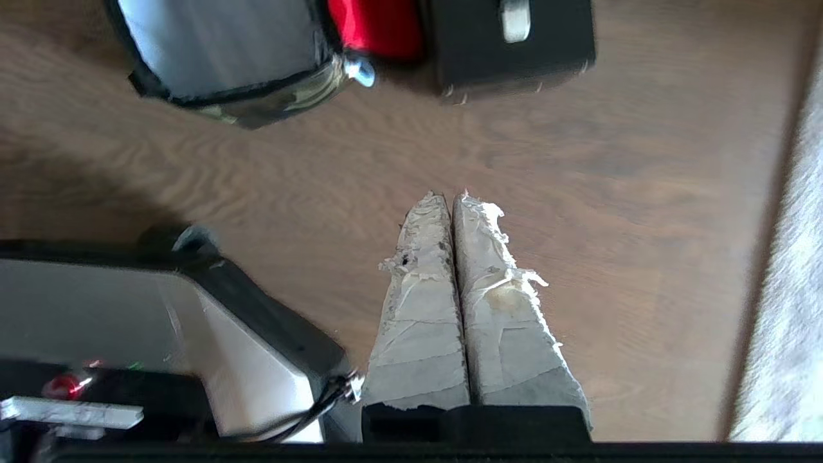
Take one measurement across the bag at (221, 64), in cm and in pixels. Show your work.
Physical size: about 22.4 cm
Opposite edges: (134, 64), (352, 64)
Size in pixels = 352 - 134 = 218 px
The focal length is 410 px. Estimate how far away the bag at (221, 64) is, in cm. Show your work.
Depth = focal length * physical size / size in pixels = 410 * 22.4 / 218 = 42.1 cm
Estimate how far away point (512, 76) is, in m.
0.434
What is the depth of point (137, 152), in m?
0.597
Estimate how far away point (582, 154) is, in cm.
57.6
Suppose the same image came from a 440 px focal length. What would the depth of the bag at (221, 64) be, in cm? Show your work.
Depth = focal length * physical size / size in pixels = 440 * 22.4 / 218 = 45.2 cm
